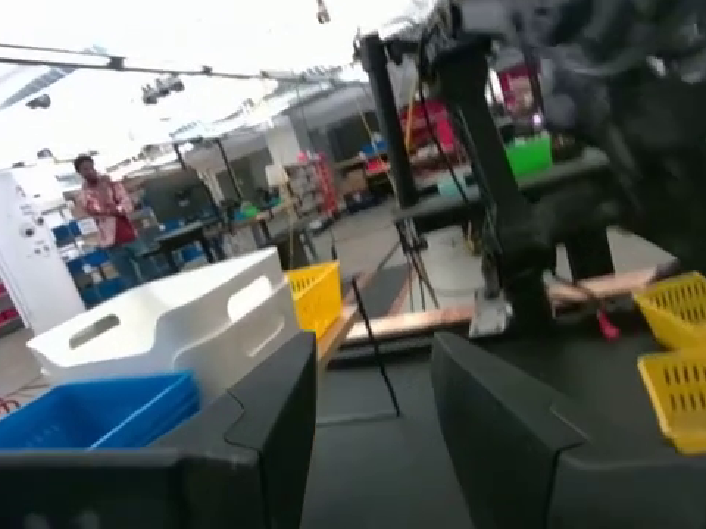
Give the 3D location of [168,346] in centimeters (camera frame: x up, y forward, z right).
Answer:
(-5.4, 30.7, -12.2)

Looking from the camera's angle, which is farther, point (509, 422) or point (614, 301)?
point (614, 301)

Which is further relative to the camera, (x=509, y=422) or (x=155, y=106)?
(x=155, y=106)

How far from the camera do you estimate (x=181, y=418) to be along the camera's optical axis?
0.286 metres

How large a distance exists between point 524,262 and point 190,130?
15.102ft

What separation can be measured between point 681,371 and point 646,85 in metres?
0.249

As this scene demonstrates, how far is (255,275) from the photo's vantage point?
36.2 cm

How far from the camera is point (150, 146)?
456.6 centimetres

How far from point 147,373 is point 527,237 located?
472mm

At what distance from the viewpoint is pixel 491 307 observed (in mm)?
738

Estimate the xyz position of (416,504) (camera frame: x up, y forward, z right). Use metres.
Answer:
(-0.219, 0.433, 0.058)

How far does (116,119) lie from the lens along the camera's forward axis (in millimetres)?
4435

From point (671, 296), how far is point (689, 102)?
327 mm

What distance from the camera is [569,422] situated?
6.6 centimetres

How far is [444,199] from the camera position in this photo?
1.076 m

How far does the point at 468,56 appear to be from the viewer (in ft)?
2.009

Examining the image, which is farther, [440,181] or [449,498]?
[440,181]
